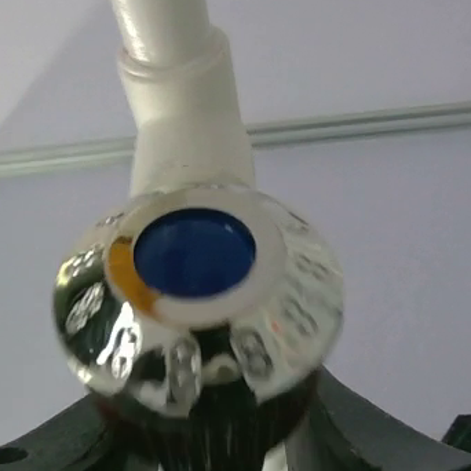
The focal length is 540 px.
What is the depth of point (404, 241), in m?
0.758
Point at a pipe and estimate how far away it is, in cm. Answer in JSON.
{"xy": [175, 64], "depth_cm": 15.0}
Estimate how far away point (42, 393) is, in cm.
75.7
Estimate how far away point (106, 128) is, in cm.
82.1
